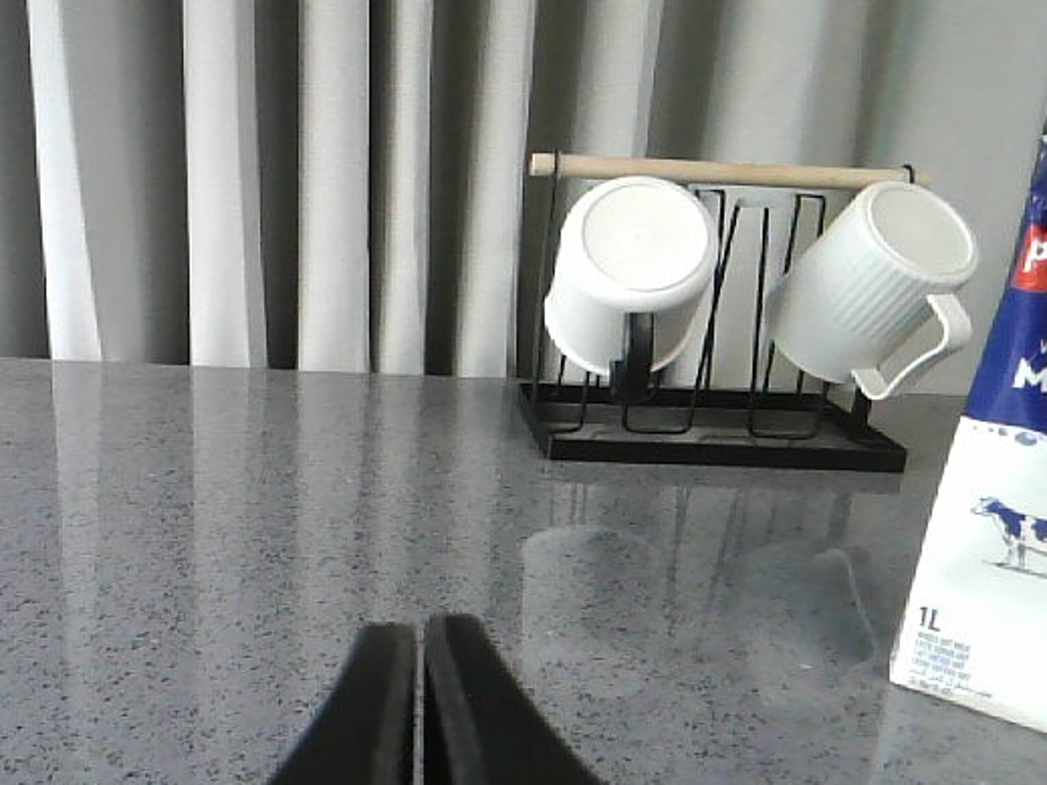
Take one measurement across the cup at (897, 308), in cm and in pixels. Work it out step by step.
True size ≈ 9.7 cm
Edge pixels: (821, 237), (947, 354)
Apparent size = √((947 − 821)² + (354 − 237)²) = 172 px
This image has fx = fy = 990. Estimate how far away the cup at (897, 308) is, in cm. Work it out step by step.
Distance from the camera = focal length × true size ÷ apparent size = 990 × 9.7 ÷ 172 = 55.8 cm
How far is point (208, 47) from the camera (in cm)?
70.2
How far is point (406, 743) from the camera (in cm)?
8.9
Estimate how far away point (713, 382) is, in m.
0.733
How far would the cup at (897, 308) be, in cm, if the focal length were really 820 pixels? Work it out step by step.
Distance from the camera = focal length × true size ÷ apparent size = 820 × 9.7 ÷ 172 = 46.2 cm
